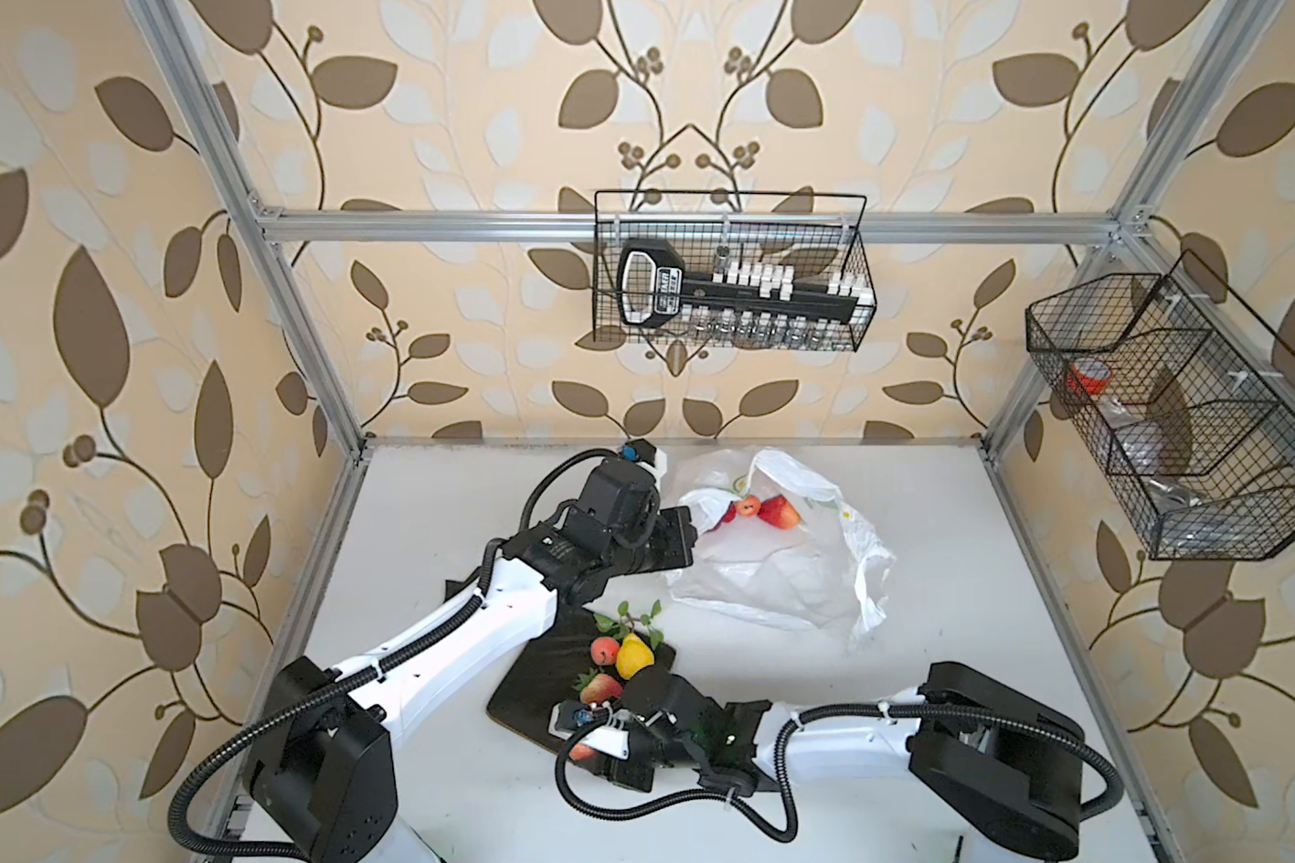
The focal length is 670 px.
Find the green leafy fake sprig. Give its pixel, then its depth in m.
(621, 625), 0.967 m
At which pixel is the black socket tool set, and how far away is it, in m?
(753, 300), 0.847 m
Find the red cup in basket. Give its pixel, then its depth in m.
(1088, 375), 0.893 m
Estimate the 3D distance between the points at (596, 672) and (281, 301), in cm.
72.5
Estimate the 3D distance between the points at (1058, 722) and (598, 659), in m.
0.562
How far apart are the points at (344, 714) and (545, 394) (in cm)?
80.6
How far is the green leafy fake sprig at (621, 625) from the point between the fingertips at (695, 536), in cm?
22.1
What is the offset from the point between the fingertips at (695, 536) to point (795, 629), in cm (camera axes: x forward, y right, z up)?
5.6, 13.5, -12.3
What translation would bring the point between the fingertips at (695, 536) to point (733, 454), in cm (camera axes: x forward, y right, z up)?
17.1, 7.1, 11.3
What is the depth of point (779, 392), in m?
1.180
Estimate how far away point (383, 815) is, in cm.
47.2
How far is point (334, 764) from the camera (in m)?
0.428
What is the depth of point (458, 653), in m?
0.498
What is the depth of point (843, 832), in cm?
83.5
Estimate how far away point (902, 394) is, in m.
1.181
